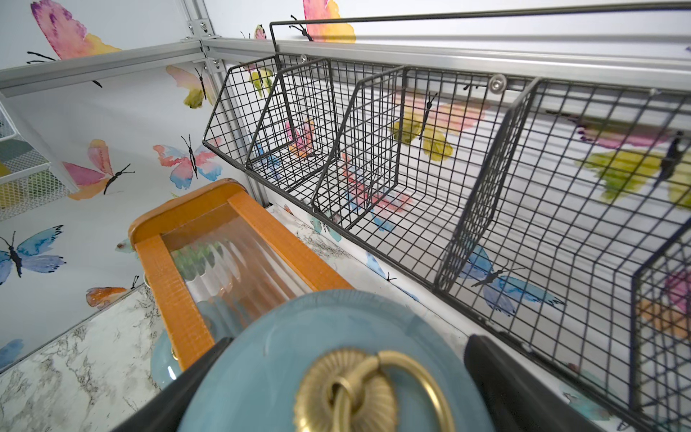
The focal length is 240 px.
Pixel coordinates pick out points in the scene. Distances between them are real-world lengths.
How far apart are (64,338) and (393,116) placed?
2.308 ft

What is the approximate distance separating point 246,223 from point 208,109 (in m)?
0.474

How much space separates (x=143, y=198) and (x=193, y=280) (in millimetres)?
502

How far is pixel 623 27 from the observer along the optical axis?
0.525ft

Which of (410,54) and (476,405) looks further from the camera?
(410,54)

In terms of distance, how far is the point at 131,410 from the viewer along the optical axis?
372mm

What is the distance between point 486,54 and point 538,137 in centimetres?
8.1

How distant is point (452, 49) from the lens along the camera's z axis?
223 millimetres

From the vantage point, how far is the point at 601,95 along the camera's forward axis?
167 mm

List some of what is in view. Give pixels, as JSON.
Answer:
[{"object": "blue canister", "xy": [283, 336]}]

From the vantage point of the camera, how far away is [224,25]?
1.516 ft

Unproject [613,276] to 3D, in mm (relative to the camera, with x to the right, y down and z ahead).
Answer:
(241, 53, 218)

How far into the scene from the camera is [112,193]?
506mm

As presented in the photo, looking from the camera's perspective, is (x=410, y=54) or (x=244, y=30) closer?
(x=410, y=54)

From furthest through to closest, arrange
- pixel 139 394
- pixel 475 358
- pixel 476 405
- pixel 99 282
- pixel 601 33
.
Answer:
pixel 99 282
pixel 139 394
pixel 601 33
pixel 475 358
pixel 476 405

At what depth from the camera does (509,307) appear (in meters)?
0.328

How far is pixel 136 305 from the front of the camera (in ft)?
1.663

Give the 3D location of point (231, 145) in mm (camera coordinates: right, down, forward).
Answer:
(-302, -169, 633)
